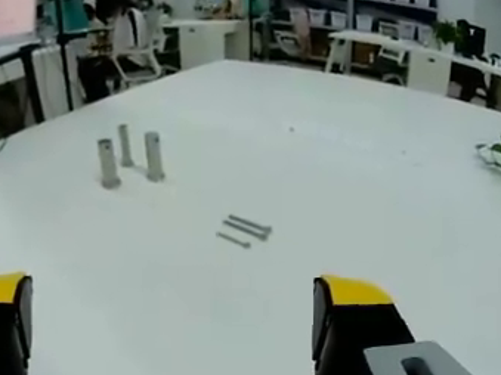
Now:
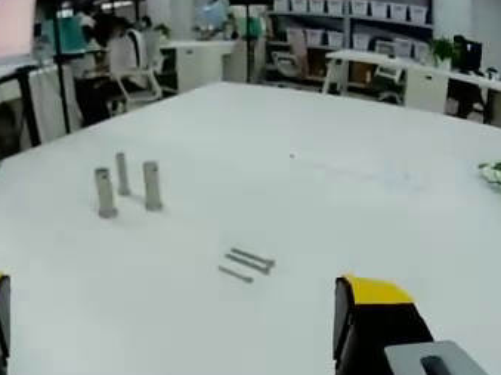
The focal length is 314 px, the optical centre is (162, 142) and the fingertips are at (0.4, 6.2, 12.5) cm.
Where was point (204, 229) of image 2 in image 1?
[204, 198]
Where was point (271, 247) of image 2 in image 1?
[267, 215]
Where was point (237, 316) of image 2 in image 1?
[234, 280]
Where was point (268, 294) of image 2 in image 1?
[264, 261]
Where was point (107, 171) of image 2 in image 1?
[110, 143]
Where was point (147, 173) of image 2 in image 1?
[148, 144]
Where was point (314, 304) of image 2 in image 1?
[308, 271]
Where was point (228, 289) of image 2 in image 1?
[226, 256]
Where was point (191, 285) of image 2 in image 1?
[190, 251]
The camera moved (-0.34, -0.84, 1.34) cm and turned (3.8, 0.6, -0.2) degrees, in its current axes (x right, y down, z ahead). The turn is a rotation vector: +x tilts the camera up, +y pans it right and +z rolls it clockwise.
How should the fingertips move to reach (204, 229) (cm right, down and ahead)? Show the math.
Match in image 1: (204, 198)
Lens distortion: small
Without the rotation = (204, 198) rotated by (-3.8, -0.6, 0.2) degrees = (201, 220)
Shift in y = 220 − 229 = -9 px, too small to triangulate
Depth by eye ≈ 36.0 cm
Right of the camera ≈ 5.0 cm
Down from the camera ≈ 10.3 cm
From the fingertips = (right, down, depth) − fingertips = (5.0, 10.3, 36.0) − (0.4, 6.2, 12.5) = (4.6, 4.1, 23.5) cm
If I closed now, would that point be between the fingertips? no
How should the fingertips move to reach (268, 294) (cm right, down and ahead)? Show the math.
Match in image 1: (264, 261)
Lens distortion: too large to triangulate
Depth by eye ≈ 25.4 cm
Right of the camera ≈ 9.7 cm
Down from the camera ≈ 14.0 cm
From the fingertips = (right, down, depth) − fingertips = (9.7, 14.0, 25.4) − (0.4, 6.2, 12.5) = (9.3, 7.8, 12.9) cm
If I closed now, would that point be between the fingertips? no
